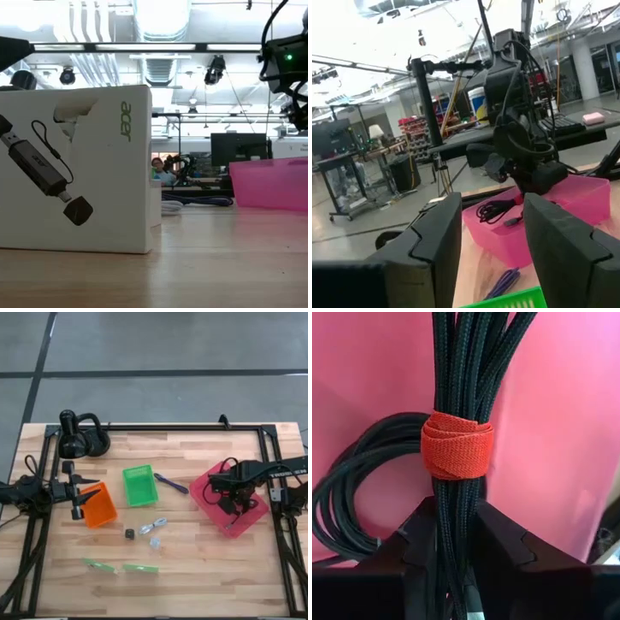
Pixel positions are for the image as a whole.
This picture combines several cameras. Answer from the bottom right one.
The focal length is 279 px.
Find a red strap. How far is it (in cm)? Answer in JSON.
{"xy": [456, 445], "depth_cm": 7.9}
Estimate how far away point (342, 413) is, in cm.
13.1
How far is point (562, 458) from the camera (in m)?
0.17
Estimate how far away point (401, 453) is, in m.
0.14
